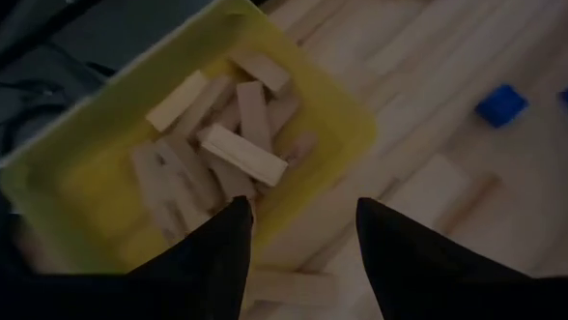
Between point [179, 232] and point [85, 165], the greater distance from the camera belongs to point [85, 165].
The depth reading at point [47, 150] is 26.0 cm.
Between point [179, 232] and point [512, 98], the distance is 34.7 cm.
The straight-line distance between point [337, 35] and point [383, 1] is 7.2 cm.
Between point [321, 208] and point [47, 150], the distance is 24.7 cm.
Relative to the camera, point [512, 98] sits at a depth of 31.7 cm.
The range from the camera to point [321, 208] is 30.4 cm.
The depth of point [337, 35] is 35.0 cm.
